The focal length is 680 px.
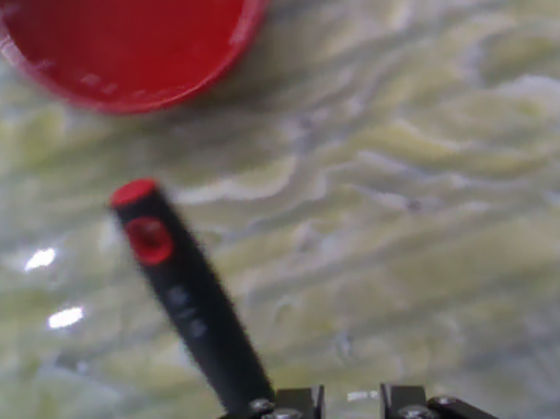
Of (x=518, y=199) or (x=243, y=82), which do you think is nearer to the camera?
(x=518, y=199)

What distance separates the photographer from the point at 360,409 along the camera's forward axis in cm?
41.0

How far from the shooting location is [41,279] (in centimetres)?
44.5

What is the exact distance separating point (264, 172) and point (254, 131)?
0.084ft

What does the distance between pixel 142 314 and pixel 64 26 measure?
0.175 m

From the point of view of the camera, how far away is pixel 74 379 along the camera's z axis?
0.441 meters

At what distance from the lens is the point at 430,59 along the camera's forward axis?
1.315 ft

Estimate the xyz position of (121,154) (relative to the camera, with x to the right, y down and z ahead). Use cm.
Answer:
(-9.6, -3.4, 43.5)

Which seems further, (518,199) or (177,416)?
(177,416)

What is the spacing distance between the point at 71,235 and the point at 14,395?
10.6 centimetres

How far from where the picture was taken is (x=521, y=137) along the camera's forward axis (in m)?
0.391

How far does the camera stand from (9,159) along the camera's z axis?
1.470ft

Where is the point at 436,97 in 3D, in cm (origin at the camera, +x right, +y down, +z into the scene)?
(9.4, -6.7, 40.0)

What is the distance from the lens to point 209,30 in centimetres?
41.5

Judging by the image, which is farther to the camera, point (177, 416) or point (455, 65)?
point (177, 416)

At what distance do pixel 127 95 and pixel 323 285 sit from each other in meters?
0.159

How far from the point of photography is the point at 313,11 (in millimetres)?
413

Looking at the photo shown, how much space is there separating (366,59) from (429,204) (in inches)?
3.75

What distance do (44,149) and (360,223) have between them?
0.657 feet

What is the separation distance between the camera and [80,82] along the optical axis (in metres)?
0.406

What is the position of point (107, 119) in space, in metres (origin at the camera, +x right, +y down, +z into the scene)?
(-0.105, -0.055, 0.436)
